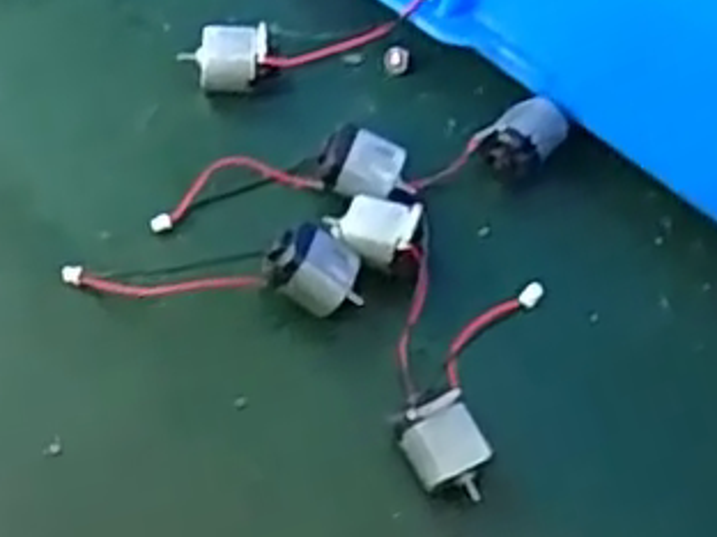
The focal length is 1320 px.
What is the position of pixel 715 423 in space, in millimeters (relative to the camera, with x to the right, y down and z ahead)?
(95, 41, 367)

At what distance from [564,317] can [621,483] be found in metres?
0.048

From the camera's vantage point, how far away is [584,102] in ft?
1.270

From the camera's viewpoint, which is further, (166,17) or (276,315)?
(166,17)

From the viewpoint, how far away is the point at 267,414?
0.349 m

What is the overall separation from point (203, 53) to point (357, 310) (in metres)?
0.095

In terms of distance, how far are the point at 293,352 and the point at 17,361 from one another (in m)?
0.074

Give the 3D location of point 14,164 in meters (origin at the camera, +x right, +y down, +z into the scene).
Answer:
(-0.101, -0.031, 0.381)

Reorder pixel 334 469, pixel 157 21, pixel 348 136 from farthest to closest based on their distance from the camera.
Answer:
pixel 157 21 > pixel 348 136 > pixel 334 469

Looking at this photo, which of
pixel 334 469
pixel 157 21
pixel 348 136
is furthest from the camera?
pixel 157 21

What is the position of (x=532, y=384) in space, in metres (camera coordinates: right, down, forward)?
(0.046, 0.031, 0.364)

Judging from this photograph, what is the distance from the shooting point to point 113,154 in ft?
1.265

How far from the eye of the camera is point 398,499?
338 mm

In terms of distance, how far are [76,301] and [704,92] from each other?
0.585ft

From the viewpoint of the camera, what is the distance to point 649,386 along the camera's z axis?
1.215ft

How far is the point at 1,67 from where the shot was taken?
1.313 ft

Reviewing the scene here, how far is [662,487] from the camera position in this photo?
356mm

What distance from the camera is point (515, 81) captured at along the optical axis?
1.287ft

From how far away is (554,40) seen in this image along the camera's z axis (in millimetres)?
381

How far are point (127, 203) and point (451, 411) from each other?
11.2cm

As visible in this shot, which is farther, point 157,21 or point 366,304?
point 157,21

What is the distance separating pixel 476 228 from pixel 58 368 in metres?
0.127

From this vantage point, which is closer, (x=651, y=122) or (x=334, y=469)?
(x=334, y=469)
